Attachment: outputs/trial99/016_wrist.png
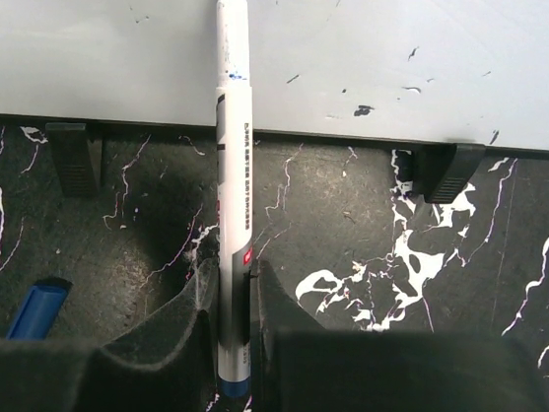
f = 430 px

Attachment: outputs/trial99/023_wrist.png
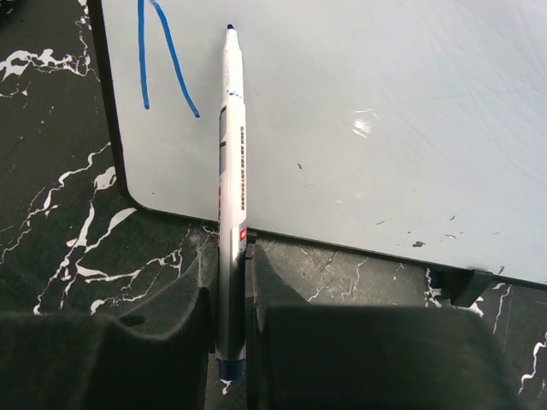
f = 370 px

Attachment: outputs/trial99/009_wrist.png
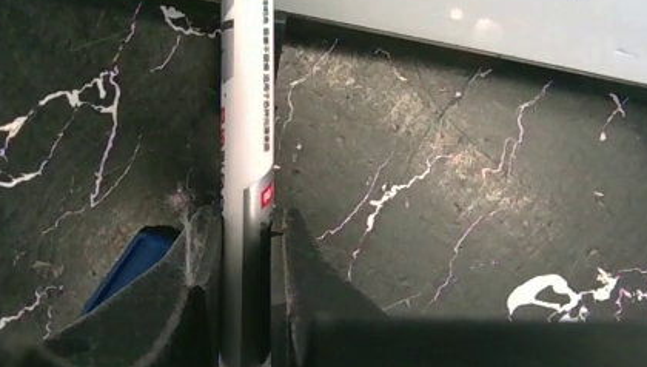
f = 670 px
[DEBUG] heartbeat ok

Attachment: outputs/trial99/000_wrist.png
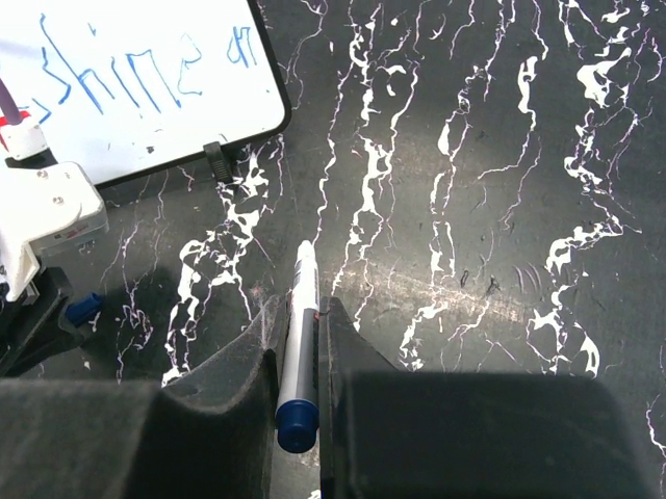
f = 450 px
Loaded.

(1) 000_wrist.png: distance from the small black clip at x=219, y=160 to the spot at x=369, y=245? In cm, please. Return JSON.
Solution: {"answer_cm": 13.6}
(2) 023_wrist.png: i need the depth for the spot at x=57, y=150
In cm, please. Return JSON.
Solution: {"answer_cm": 24.6}
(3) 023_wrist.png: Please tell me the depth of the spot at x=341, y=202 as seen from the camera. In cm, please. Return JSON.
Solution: {"answer_cm": 20.7}
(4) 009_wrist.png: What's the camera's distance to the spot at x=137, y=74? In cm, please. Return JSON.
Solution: {"answer_cm": 19.4}
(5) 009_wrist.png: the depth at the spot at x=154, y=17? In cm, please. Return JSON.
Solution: {"answer_cm": 19.3}
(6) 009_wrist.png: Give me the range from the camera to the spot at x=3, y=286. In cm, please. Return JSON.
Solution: {"answer_cm": 19.6}
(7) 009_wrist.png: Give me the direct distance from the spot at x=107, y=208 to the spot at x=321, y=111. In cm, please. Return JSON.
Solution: {"answer_cm": 7.0}
